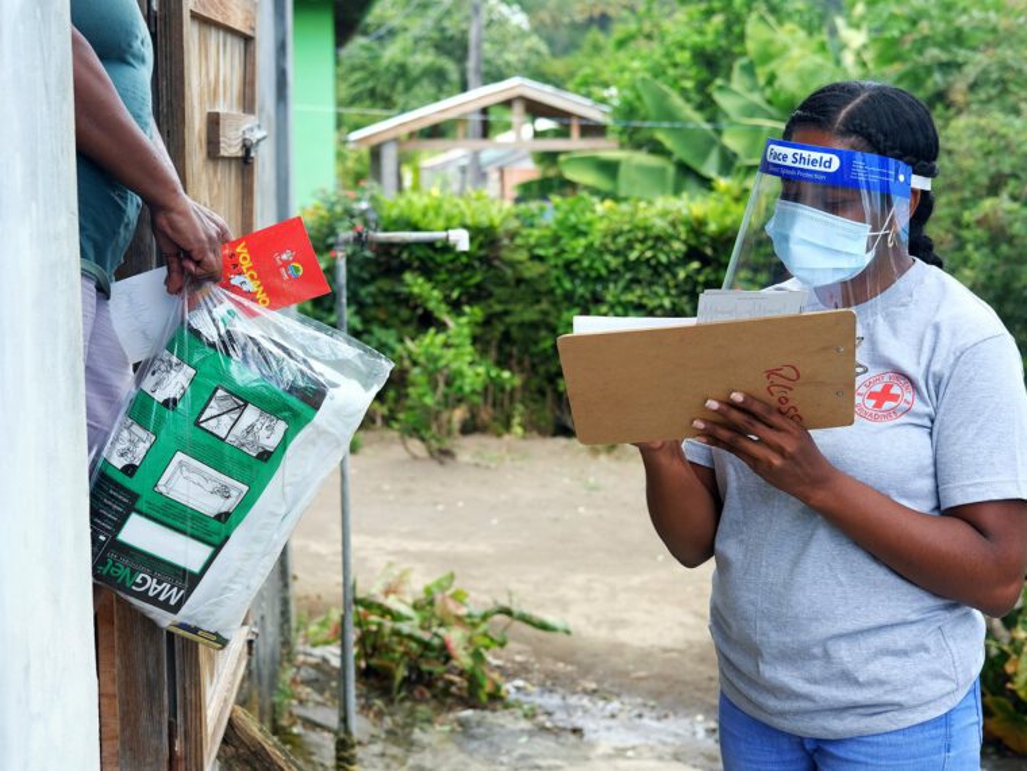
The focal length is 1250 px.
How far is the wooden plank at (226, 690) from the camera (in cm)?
294.1
